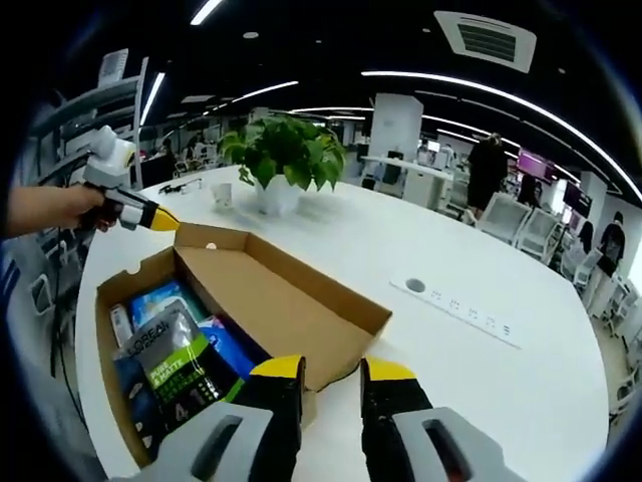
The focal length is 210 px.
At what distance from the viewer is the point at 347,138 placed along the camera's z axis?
540.0 centimetres

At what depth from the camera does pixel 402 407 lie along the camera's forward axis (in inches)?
2.40

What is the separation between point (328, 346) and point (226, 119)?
6939 mm

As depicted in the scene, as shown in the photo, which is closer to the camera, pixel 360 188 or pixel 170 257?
pixel 170 257

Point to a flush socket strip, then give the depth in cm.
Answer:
(456, 301), 35.0 cm

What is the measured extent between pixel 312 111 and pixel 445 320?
22.057ft

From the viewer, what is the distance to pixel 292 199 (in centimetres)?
62.0

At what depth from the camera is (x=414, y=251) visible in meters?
0.501

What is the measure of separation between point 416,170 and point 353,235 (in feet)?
8.781

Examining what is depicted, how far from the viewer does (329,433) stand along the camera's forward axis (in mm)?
161

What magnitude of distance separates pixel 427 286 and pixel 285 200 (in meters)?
0.451

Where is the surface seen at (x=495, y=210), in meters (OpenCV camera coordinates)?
(1.388, -0.398, 1.369)

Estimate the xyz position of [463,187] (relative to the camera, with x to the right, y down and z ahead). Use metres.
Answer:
(1.770, -0.931, 2.311)

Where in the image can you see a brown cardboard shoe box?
[108, 331]

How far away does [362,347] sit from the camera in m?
0.217

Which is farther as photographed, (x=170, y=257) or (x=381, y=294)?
(x=381, y=294)

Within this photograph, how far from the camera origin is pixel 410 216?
737mm

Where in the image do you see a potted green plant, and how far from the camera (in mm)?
[286, 151], 482 mm

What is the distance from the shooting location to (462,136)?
185.60 inches
